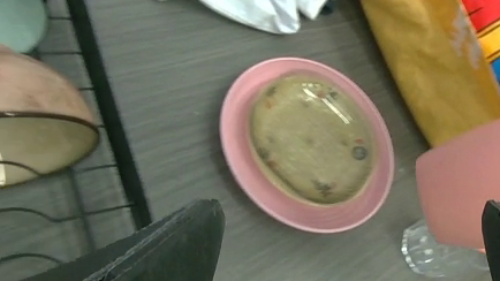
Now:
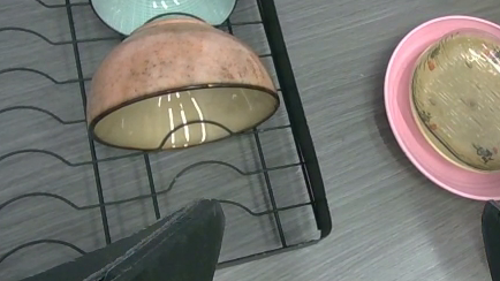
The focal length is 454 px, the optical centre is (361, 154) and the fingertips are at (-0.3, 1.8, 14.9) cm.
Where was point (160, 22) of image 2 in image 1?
out of view
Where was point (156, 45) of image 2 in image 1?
out of view
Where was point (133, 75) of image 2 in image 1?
out of view
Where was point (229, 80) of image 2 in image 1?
[36, 108]
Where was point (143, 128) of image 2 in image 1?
out of view
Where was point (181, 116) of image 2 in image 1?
out of view
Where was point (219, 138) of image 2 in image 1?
[22, 182]
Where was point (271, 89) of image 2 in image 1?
[91, 122]
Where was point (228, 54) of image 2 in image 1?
[35, 81]
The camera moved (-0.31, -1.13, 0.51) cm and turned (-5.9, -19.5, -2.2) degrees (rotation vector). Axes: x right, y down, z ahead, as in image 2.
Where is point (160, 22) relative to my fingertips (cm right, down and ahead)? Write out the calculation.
In image 1: out of view, so can't triangulate
Estimated depth ≈ 30.2 cm
Right of the camera ≈ -13.5 cm
Down from the camera ≈ -8.9 cm
Offset = (right, down, depth) − fingertips = (-13.5, -8.9, 30.2) − (-0.3, 1.8, 14.9) = (-13.2, -10.7, 15.3) cm
Would closing now pinch that exact spot? no
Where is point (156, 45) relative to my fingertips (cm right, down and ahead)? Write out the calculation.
In image 1: out of view, so can't triangulate
Estimated depth ≈ 27.6 cm
Right of the camera ≈ -12.6 cm
Down from the camera ≈ -6.7 cm
Offset = (right, down, depth) − fingertips = (-12.6, -6.7, 27.6) − (-0.3, 1.8, 14.9) = (-12.3, -8.5, 12.7) cm
Would closing now pinch that exact spot? no
